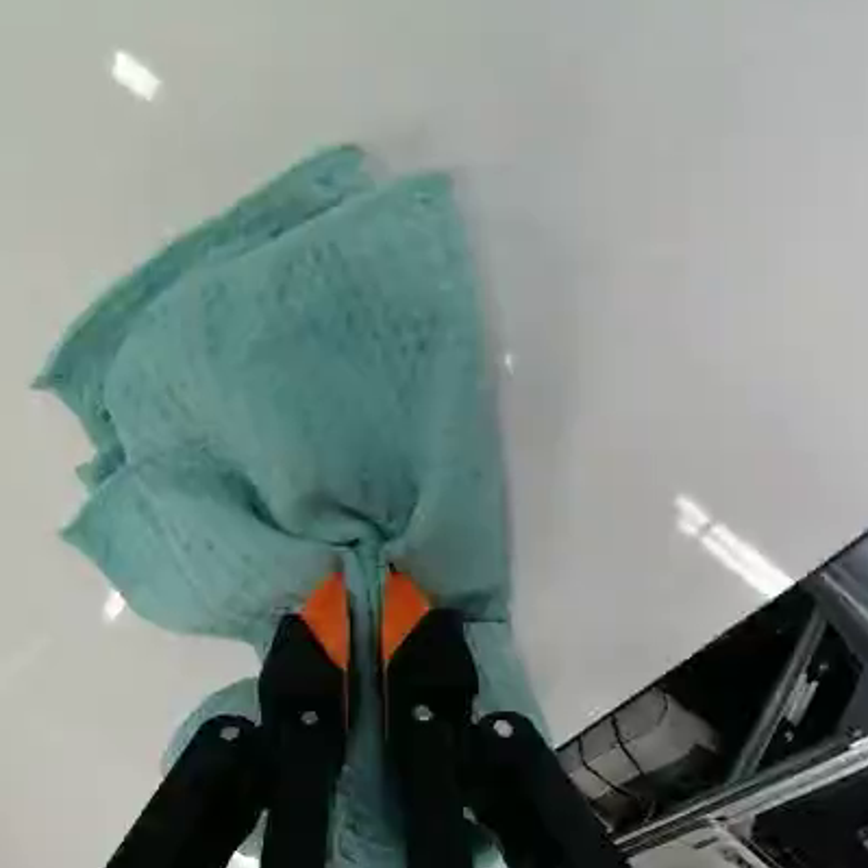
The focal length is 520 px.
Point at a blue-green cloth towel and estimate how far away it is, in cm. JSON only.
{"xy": [277, 388], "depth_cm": 16.5}
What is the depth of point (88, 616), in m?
0.289
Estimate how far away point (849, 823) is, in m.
0.439
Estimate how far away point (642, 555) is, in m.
0.176
